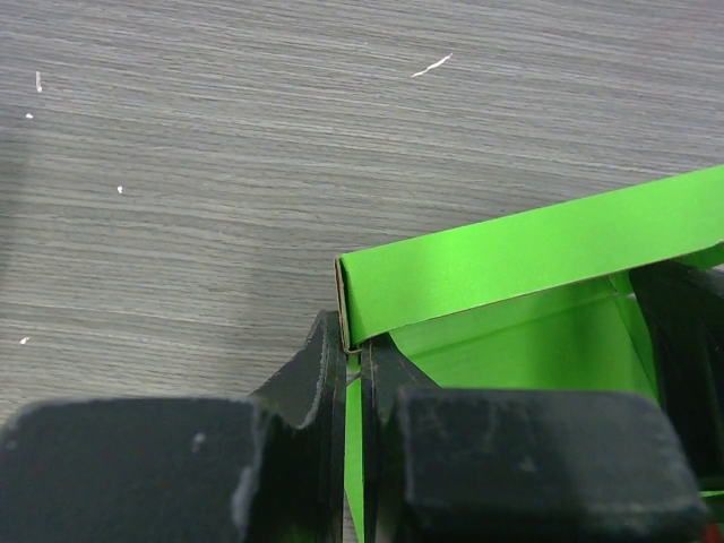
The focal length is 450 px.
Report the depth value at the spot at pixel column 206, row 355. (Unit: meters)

0.181 m.

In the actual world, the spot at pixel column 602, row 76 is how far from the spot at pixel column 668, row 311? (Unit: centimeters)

13.7 cm.

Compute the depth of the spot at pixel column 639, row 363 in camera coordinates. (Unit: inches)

7.4 in.

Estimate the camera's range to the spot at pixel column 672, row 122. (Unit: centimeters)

22.4 cm.

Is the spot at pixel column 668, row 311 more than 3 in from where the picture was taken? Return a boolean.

True

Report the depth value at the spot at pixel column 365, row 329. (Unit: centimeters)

11.0 cm.

